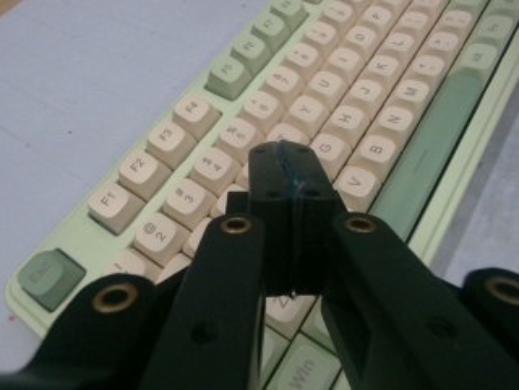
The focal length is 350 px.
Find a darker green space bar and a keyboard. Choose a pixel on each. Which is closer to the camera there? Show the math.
Darker green space bar: at (409, 187), depth ≈ 14.1 cm
Keyboard: at (375, 80), depth ≈ 17.3 cm
Compare the depths: 14.1 < 17.3
Closer: darker green space bar
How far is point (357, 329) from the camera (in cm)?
7.3
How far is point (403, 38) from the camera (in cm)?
18.0
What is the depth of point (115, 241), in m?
0.15
